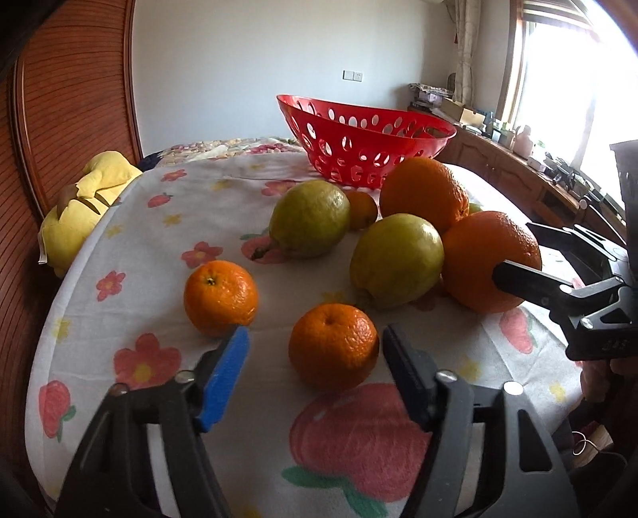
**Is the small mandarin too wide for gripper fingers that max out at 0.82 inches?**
Yes.

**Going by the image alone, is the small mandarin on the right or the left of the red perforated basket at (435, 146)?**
left

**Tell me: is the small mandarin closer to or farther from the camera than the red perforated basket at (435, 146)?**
closer

